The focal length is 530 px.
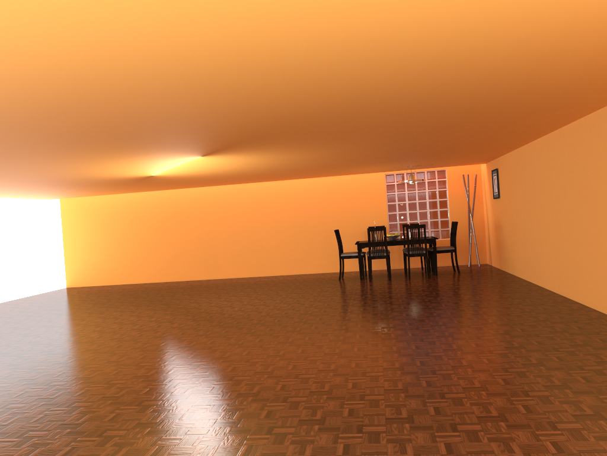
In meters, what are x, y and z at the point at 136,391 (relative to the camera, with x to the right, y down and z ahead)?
(-1.02, 1.00, 3.23)

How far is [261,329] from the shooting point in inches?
191

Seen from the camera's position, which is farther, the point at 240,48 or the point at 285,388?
the point at 285,388

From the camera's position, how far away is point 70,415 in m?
2.87

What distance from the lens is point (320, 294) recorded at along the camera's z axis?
686 centimetres

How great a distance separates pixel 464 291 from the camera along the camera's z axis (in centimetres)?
625

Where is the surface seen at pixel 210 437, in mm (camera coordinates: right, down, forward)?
(-430, 971, 2435)

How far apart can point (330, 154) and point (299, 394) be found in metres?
3.60

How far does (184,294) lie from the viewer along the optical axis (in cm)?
788

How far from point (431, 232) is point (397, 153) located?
3318 millimetres

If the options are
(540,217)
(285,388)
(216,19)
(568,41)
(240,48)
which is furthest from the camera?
(540,217)

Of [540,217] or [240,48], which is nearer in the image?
[240,48]

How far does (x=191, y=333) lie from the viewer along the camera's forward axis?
16.1ft

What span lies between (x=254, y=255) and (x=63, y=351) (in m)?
5.44

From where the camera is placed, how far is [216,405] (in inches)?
113

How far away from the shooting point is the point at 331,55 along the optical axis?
240 centimetres

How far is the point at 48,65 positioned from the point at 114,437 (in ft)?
5.68

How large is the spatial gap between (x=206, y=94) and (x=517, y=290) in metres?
4.61

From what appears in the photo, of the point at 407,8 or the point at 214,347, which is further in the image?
the point at 214,347

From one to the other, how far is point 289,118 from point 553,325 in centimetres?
266

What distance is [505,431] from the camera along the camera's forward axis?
2.27m

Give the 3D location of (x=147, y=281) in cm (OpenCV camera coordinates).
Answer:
(-300, 103, 1011)

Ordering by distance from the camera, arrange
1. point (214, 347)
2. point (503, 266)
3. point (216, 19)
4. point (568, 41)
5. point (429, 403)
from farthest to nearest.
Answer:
point (503, 266) > point (214, 347) > point (429, 403) > point (568, 41) > point (216, 19)
